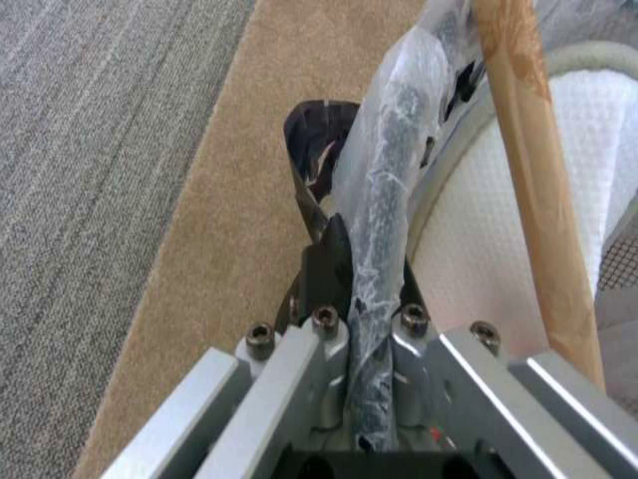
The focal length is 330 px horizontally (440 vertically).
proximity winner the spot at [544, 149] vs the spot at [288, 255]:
the spot at [544, 149]
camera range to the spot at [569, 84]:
5.8 inches
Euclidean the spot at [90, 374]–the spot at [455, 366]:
16.8 inches
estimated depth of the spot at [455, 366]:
3.1 inches
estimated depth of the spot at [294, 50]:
22.8 inches
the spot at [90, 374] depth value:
14.6 inches
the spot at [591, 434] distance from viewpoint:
2.5 inches
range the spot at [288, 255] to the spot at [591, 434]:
15.7 inches
